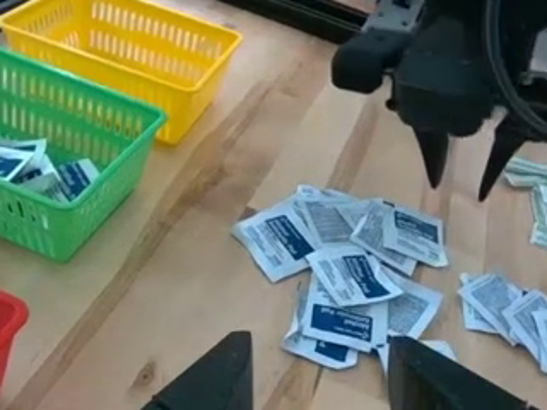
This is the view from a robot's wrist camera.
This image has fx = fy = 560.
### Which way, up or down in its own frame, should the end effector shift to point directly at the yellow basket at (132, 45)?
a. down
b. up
b.

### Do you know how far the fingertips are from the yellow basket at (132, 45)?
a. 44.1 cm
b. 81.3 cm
a.

